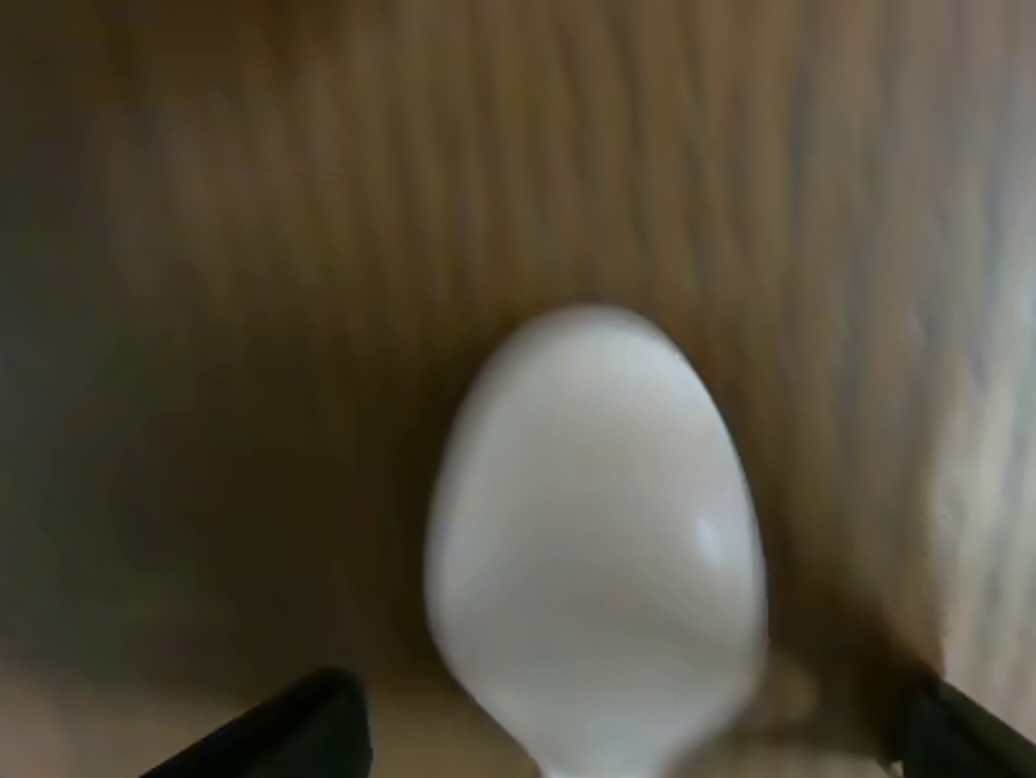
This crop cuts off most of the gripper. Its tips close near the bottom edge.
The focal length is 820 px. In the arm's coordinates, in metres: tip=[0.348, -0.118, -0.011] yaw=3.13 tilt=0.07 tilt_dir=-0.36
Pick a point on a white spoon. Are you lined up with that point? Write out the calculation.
White spoon: at (596, 549)
Going straight down, the gripper lands at: (626, 742)
Offset right in the image ≈ -0.002 m
Offset up in the image ≈ 0.027 m
Image right, in the arm's axes = (cos(yaw), sin(yaw)) = (cos(3.13), sin(3.13)) = (-1.000, 0.012)
Image up, in the arm's axes = (-sin(yaw), cos(yaw)) = (-0.012, -1.000)
Move = offset right × image right + offset up × image up = -0.002 × (-1.000, 0.012) + 0.027 × (-0.012, -1.000) = (0.002, -0.027) m
Target = tip + move = (0.348, -0.118) + (0.002, -0.027) = (0.350, -0.145) m
Distance to move = √(0.002² + (-0.027)²) = 0.027 m
Lined up (within 0.02 m)? 0.027 ≥ 0.02, so no
